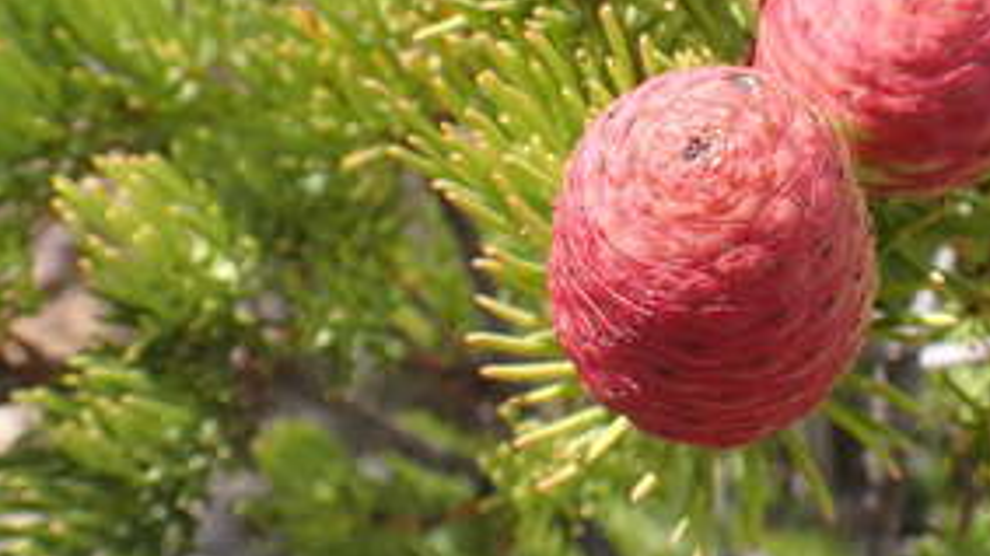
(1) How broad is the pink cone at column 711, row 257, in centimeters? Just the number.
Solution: 2.6
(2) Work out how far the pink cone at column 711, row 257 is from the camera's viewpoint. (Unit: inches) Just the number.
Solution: 5.6
